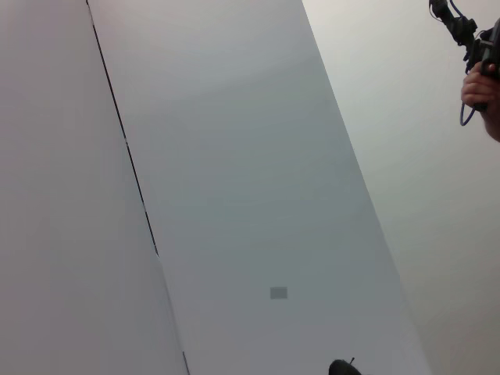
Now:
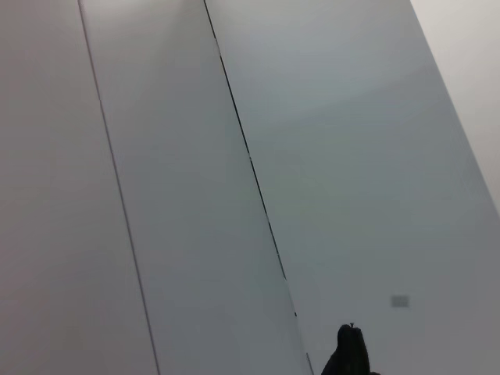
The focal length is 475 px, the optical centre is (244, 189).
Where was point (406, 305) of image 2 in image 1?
[283, 295]
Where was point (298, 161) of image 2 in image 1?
[180, 147]
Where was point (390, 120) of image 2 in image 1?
[275, 109]
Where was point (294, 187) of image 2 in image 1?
[176, 176]
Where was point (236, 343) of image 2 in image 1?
[102, 350]
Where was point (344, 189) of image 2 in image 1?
[227, 179]
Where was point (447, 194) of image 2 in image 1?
[327, 186]
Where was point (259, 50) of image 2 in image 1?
[140, 23]
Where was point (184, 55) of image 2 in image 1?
[49, 18]
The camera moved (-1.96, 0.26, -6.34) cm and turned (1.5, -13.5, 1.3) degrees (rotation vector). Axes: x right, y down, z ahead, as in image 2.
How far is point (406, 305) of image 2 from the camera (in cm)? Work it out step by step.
In image 1: (283, 295)
Lens distortion: small
With the camera's turn undone = (283, 295) rotated by (-1.5, 13.5, -1.3) degrees = (404, 312)
Shift in y = 312 - 305 = 7 px, too small to triangulate
Depth by eye ~ 86.9 cm
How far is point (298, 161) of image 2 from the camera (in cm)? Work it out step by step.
In image 1: (180, 147)
Lens distortion: small
With the camera's turn undone = (180, 147) rotated by (-1.5, 13.5, -1.3) degrees = (292, 160)
Shift in x = 292 - 298 = -6 px, too small to triangulate
Depth by eye ~ 98.4 cm
